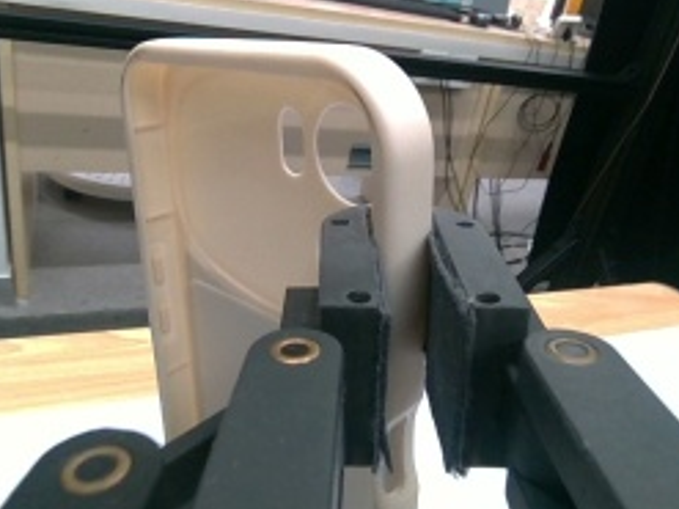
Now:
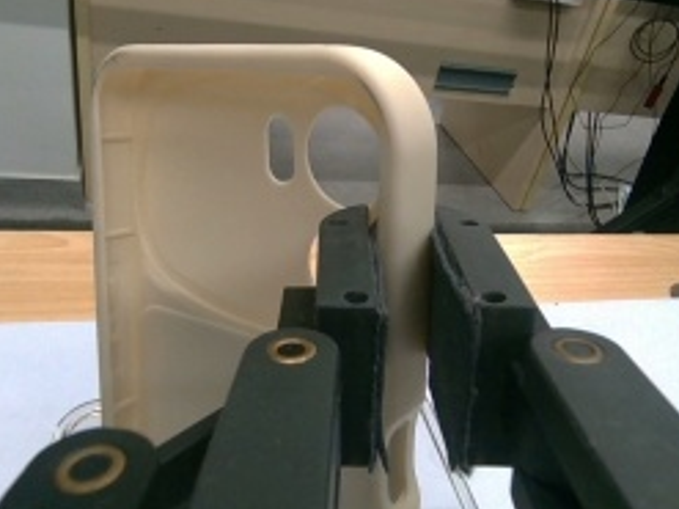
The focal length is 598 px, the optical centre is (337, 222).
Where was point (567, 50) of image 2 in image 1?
[463, 126]
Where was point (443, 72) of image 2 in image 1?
[355, 153]
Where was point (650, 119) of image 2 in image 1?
[542, 182]
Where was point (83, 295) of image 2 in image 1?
[38, 391]
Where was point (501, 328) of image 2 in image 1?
on the gripper
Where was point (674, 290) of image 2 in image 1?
hidden
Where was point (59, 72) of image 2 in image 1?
out of view
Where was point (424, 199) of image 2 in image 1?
moved
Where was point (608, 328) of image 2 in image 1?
hidden
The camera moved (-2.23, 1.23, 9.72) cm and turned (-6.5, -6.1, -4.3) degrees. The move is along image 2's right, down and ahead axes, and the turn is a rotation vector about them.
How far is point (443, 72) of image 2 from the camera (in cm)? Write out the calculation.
Same point in image 1: (355, 153)
Lens distortion: small
Without the rotation = (355, 153) rotated by (6.5, 6.1, 4.3) degrees = (428, 86)
Shift in x = 428 - 443 = -15 px
Pixels from centre = 428 - 337 = 91 px
Depth = (focal length * move right - pixels from centre * move ahead) / shift = (598 * (-2.23) - 91 * 9.72) / (-15) = (-1333.54 - 884.52) / (-15) = -2218.06 / (-15) = 147.9 cm
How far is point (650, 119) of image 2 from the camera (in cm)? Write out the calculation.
Same point in image 1: (542, 182)
Lens distortion: small
Without the rotation = (542, 182) rotated by (6.5, 6.1, 4.3) degrees = (625, 129)
Shift in x = 625 - 650 = -25 px
Pixels from centre = 625 - 337 = 288 px
Depth = (focal length * move right - pixels from centre * move ahead) / shift = (598 * (-2.23) - 288 * 9.72) / (-25) = (-1333.54 - 2799.36) / (-25) = -4132.9 / (-25) = 165.3 cm
